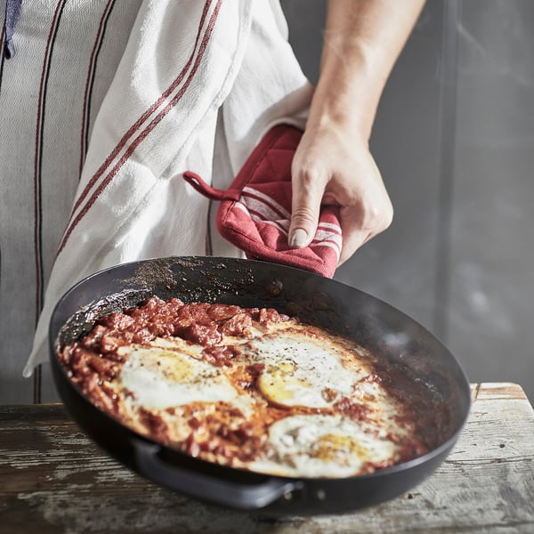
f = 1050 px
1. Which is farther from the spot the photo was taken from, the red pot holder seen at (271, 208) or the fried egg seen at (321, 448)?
red pot holder
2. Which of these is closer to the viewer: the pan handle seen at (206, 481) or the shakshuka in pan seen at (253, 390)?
pan handle
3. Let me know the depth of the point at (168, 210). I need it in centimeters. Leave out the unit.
90.3
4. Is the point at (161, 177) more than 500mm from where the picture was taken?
Yes
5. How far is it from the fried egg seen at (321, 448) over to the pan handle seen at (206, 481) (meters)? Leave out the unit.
0.092
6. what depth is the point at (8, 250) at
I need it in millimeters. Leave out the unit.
945
